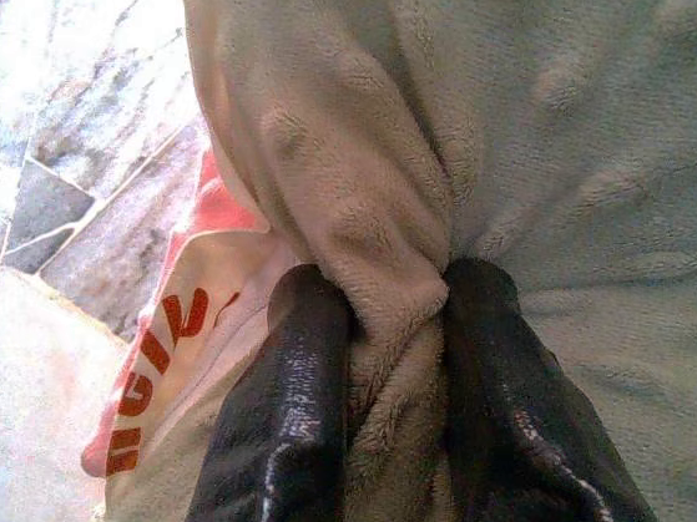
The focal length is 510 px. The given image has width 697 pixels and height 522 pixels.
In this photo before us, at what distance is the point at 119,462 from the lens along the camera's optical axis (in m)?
0.124

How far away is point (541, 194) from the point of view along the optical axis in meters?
0.093

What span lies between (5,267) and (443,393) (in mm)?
542

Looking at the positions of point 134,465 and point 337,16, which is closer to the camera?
point 337,16

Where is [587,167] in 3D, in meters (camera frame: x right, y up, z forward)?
(0.041, 0.016, 0.087)

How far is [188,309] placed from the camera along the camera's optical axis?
0.134m

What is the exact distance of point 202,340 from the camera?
13.2cm

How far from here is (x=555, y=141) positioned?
0.279 feet

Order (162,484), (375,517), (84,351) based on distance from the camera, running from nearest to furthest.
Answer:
(375,517) < (162,484) < (84,351)

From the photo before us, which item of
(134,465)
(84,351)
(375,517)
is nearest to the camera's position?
(375,517)

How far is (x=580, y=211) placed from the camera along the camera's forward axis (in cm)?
9.3

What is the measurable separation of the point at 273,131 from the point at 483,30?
0.037m

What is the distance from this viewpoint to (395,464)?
0.240 feet

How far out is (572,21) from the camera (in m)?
0.073

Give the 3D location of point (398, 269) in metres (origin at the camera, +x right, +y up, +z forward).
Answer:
(0.008, -0.001, 0.082)

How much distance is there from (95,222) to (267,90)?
492mm

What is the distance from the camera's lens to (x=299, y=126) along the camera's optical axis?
84 mm

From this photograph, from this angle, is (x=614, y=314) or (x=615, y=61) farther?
(x=614, y=314)

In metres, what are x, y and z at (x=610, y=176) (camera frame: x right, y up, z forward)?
(0.045, 0.015, 0.087)

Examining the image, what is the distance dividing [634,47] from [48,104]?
0.647 metres
